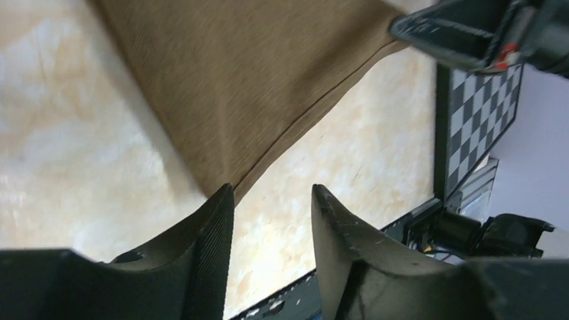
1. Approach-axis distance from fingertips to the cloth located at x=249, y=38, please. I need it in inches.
5.0 inches ahead.
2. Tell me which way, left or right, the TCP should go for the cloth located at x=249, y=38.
Confirmed: left.
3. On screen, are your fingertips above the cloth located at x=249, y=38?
No.
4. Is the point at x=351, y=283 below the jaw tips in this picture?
Yes.
